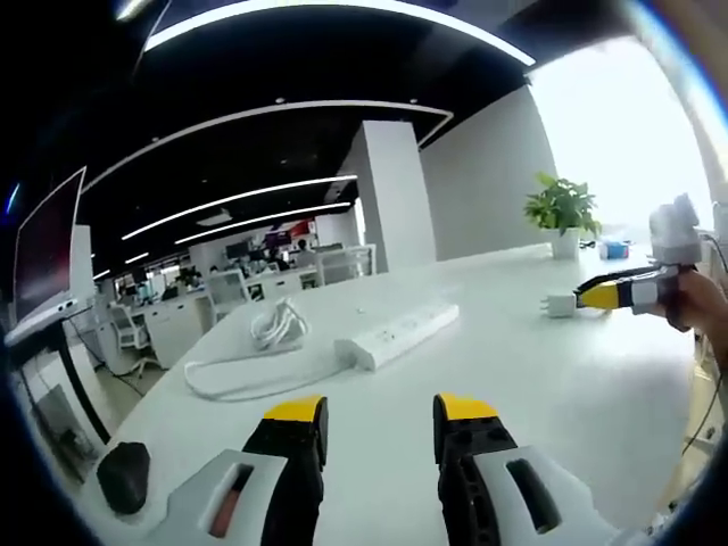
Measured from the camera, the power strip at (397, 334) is 320 millimetres away.
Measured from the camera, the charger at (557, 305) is 299 millimetres away.
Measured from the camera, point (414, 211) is 2965 millimetres away.
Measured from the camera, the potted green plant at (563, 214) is 702 millimetres away.
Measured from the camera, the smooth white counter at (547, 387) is 168 millimetres away.
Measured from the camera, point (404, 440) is 157 millimetres away.
